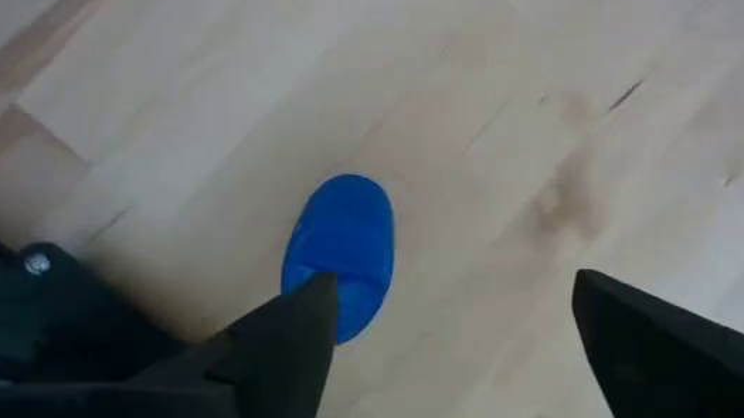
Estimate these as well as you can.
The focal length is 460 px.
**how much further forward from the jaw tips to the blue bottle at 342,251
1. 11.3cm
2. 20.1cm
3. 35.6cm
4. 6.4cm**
4. 6.4cm

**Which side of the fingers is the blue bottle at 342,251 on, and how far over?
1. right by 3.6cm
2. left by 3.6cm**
2. left by 3.6cm

